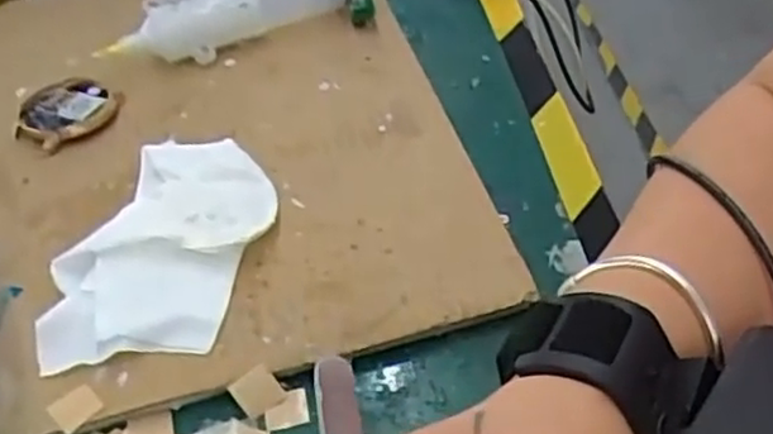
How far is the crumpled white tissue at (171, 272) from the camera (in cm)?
35.0
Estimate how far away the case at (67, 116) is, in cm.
41.9
